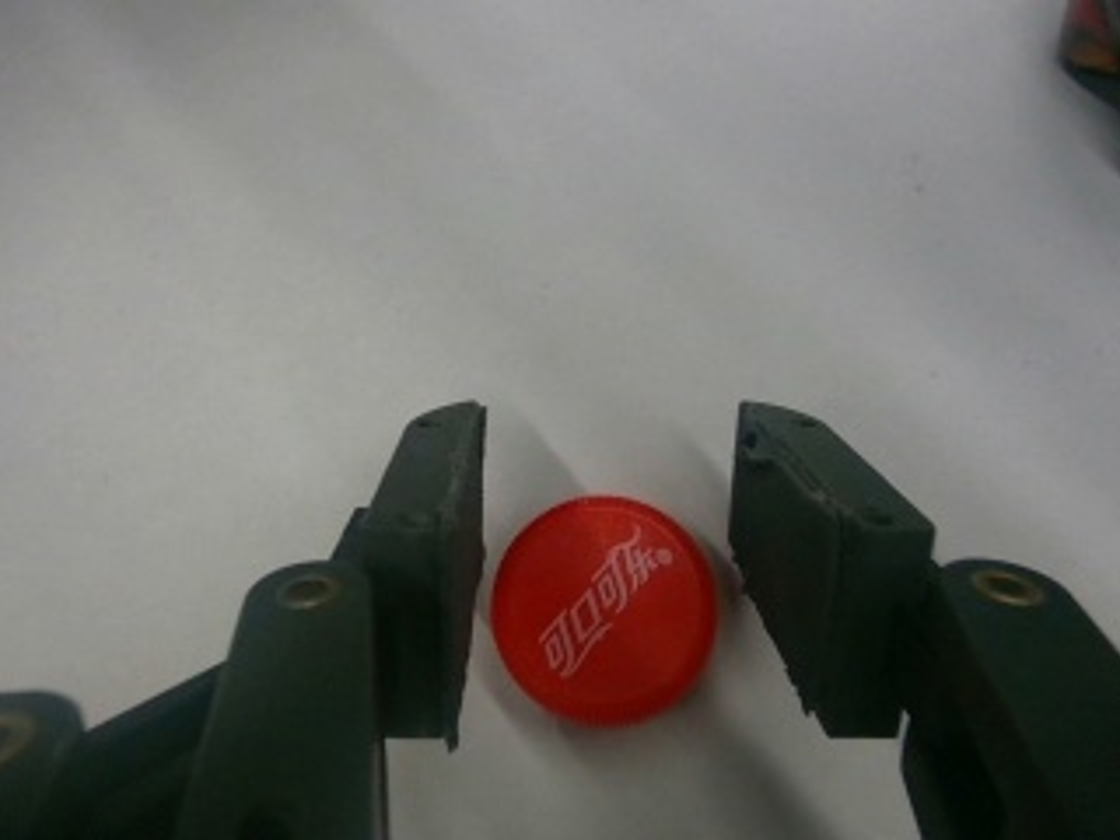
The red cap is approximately 2.7cm in width.
